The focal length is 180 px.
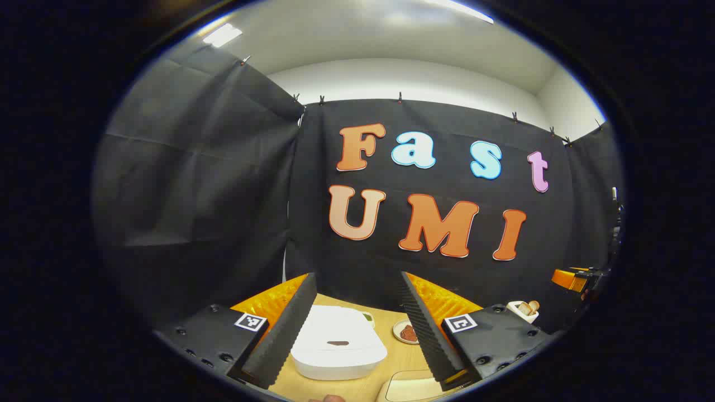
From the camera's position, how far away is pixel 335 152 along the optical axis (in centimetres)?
104.7

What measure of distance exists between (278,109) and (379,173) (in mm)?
796

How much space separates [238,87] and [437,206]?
4.043 feet

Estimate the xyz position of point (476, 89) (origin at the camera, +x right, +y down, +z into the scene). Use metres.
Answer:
(0.762, -0.817, 0.705)

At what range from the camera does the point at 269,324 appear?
0.066 m

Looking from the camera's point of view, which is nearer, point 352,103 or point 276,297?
point 276,297

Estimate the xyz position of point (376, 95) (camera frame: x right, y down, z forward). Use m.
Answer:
(0.136, -0.806, 0.982)

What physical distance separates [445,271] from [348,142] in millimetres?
979

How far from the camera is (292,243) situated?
111.2cm

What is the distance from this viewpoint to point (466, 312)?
0.071 meters

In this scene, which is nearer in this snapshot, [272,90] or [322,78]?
[272,90]

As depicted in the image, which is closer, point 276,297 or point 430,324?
point 430,324

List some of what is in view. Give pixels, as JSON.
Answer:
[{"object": "white rice cooker", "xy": [338, 349]}, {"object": "counter", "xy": [402, 357]}]

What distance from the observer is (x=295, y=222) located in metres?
1.115

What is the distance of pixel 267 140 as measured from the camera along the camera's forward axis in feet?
2.934

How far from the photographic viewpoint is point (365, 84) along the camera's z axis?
1.024 metres

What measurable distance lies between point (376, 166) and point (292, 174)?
584mm

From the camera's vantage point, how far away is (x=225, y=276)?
66.1cm
